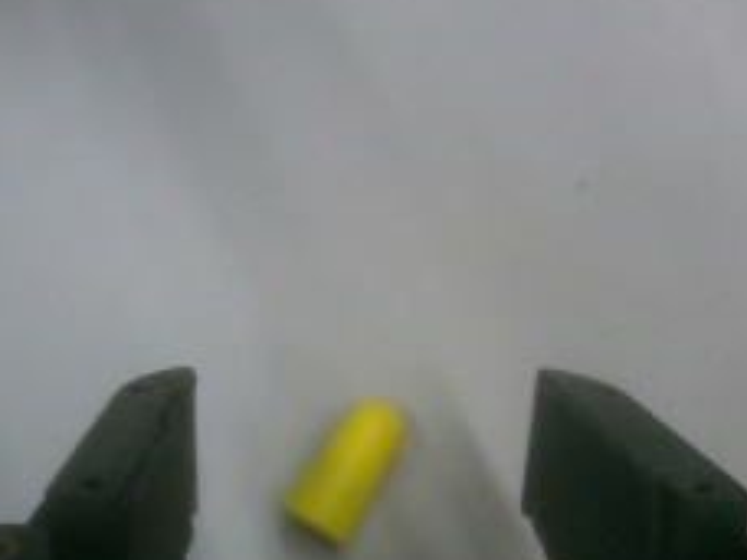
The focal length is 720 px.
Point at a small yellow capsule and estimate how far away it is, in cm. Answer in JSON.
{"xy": [335, 492], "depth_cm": 11.3}
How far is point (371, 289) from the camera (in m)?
0.136
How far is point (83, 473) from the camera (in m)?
0.071
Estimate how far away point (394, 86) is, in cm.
14.9
